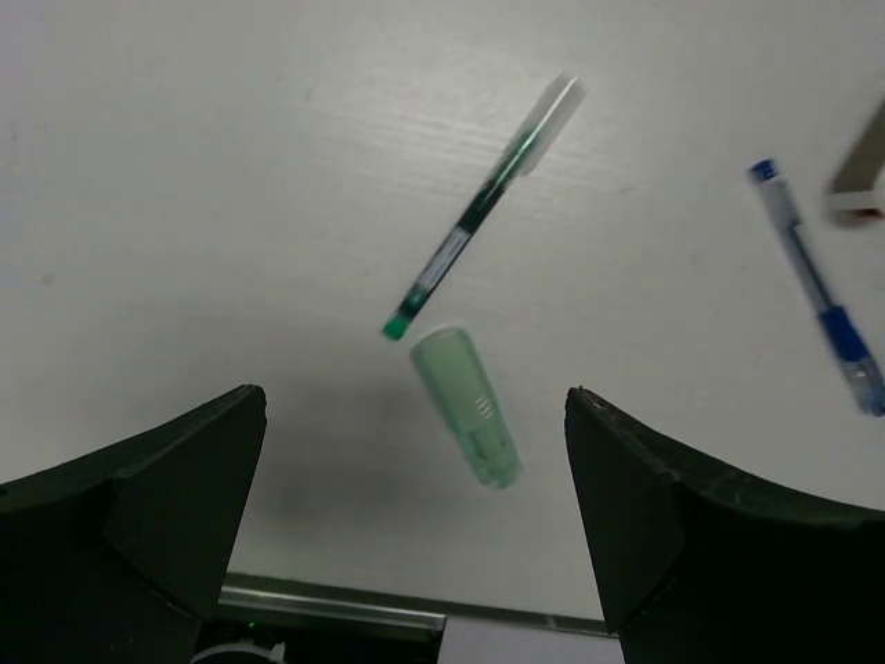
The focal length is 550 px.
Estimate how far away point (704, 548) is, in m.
0.072
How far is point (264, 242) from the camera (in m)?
0.247
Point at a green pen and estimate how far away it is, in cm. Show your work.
Location: (563, 93)
Edges: (391, 340), (574, 79)
Size in pixels = sqrt((574 - 391)**2 + (340 - 79)**2) = 319 px
Real size ~ 14.5 cm
Depth = focal length * real size / size in pixels = 550 * 14.5 / 319 = 25.0 cm
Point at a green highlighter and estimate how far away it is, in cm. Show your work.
Location: (444, 356)
Edges: (446, 421), (495, 396)
Size in pixels = sqrt((495 - 446)**2 + (421 - 396)**2) = 55 px
Real size ~ 2.7 cm
Depth = focal length * real size / size in pixels = 550 * 2.7 / 55 = 27.0 cm
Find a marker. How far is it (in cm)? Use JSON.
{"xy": [859, 365], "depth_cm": 27.5}
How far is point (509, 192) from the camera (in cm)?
25.1
